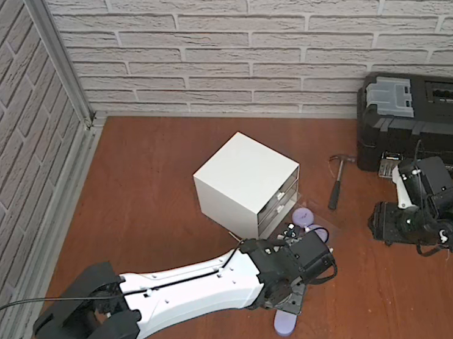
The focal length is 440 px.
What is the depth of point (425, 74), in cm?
115.8
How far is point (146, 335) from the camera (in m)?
0.47
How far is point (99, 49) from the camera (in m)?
1.10
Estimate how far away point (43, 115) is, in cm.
104.5
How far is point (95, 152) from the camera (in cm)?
115.2
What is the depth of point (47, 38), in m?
1.03
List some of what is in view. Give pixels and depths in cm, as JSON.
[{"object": "black plastic toolbox", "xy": [411, 124], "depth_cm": 98.0}, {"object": "steel claw hammer", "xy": [342, 159], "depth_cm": 112.0}]
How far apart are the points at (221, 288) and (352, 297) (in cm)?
45.1
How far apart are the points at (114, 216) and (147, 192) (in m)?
0.09
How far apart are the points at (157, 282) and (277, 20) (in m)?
0.73
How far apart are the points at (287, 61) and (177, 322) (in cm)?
77.1
